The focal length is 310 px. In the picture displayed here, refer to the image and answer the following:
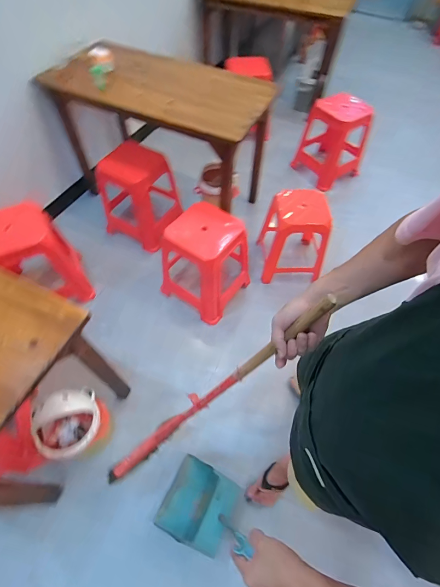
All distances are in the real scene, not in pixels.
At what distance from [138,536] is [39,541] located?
1.245 feet

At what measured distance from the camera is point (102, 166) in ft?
5.141

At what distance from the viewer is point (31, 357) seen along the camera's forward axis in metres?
0.801

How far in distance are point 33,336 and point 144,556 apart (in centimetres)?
98.6

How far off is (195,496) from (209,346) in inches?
25.72

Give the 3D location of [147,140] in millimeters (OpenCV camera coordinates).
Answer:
(-512, -1080, 2183)

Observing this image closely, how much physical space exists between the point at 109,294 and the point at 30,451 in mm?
768

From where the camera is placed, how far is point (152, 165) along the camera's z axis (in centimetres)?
167.6

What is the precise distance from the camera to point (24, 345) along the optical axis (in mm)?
807

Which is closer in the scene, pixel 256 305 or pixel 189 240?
pixel 189 240

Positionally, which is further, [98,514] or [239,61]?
[239,61]

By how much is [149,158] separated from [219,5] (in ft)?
4.799

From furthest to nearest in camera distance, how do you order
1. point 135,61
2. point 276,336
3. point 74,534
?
point 135,61 > point 74,534 > point 276,336

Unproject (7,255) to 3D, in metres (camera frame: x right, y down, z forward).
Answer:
(-0.917, -0.162, 1.333)

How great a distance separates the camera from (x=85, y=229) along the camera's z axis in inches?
73.49

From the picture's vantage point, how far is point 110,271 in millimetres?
1723

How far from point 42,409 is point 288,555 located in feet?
3.134

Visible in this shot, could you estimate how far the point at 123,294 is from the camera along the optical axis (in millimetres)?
1637

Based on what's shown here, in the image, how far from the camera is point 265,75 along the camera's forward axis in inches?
77.79

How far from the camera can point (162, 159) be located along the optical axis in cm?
170.3

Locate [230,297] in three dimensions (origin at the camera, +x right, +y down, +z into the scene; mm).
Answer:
(56, 23, 1696)

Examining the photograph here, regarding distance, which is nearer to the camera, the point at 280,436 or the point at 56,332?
the point at 56,332

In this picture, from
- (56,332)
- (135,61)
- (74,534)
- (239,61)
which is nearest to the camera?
(56,332)
